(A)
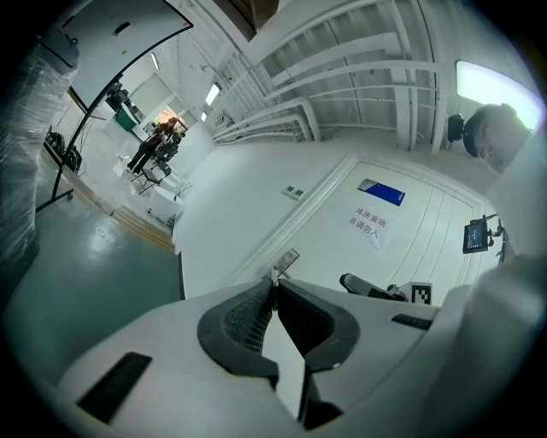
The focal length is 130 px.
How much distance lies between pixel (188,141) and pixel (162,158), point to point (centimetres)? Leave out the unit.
118
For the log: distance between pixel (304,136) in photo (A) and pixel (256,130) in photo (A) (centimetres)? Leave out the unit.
127
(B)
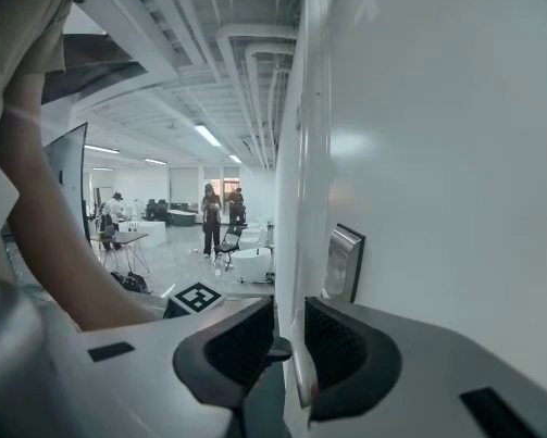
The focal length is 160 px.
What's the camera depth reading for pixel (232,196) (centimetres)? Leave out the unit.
417
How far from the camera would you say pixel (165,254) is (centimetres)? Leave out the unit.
345
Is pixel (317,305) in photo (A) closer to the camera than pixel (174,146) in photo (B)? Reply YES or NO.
YES
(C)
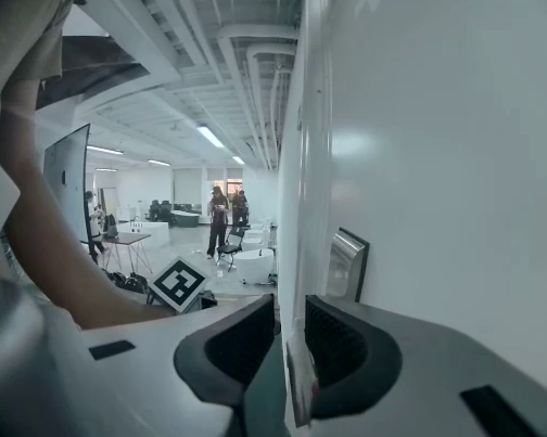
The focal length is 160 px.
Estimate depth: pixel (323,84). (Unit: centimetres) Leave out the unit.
25
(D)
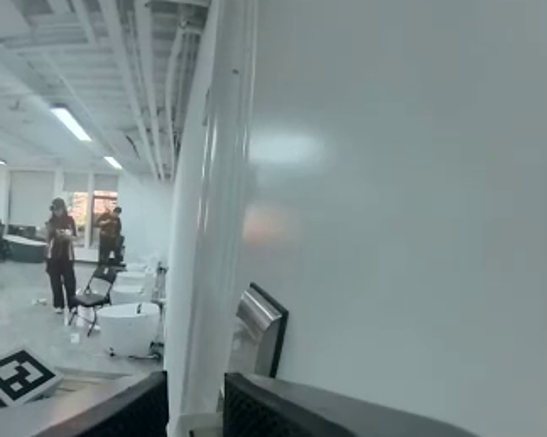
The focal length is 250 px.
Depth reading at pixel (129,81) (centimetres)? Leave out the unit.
162
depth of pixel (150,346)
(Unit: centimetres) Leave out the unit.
228
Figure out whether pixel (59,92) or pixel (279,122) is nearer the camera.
pixel (279,122)
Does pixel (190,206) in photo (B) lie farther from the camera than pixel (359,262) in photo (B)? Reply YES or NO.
YES
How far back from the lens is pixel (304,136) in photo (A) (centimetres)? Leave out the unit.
142
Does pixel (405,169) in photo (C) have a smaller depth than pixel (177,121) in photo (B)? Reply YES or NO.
YES
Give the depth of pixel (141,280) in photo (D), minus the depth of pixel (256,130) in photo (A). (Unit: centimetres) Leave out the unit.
95
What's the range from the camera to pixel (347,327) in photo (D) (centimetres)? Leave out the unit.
11
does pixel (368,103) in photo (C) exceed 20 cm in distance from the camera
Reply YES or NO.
NO
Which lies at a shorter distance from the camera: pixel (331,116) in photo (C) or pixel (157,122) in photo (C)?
pixel (331,116) in photo (C)
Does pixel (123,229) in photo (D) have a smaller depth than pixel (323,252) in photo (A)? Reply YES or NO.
NO
